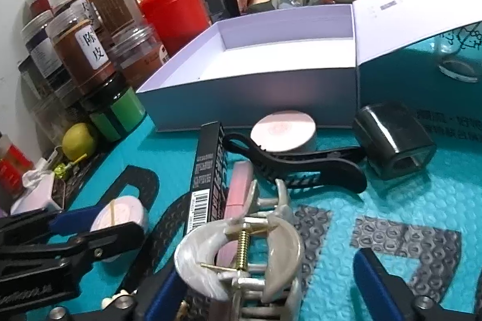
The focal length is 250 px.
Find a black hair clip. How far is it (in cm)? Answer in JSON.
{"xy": [303, 163], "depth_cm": 15.9}
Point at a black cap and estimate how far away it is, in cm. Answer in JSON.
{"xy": [396, 143], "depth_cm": 14.0}
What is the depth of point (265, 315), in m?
0.110
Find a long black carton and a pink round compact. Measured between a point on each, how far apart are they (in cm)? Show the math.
Long black carton: pixel (211, 180), depth ≈ 16.5 cm
Pink round compact: pixel (283, 133), depth ≈ 18.5 cm
Difference across the image ≈ 6.0 cm
Depth difference = 18.5 − 16.5 = 2.0 cm
Distance = √(difference across the image² + depth difference²) = √(6.0² + 2.0²) = 6.3 cm
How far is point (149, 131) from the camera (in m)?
0.281
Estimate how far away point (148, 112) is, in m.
0.251
